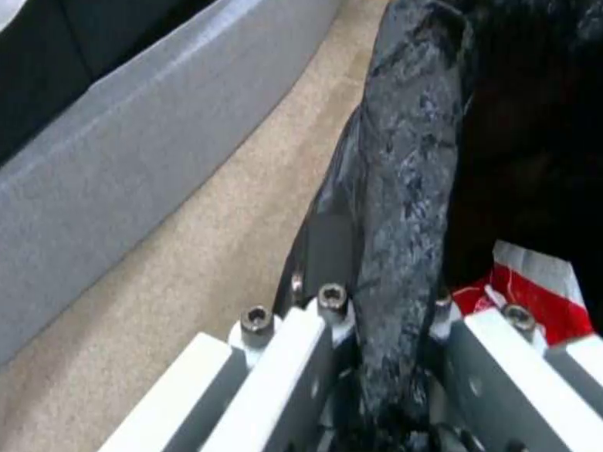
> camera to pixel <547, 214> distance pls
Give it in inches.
8.8 in or so.
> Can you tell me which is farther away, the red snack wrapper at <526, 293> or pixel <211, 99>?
It would be pixel <211, 99>.
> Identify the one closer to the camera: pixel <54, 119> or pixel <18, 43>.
Pixel <18, 43> is closer to the camera.
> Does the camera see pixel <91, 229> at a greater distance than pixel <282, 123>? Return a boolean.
false
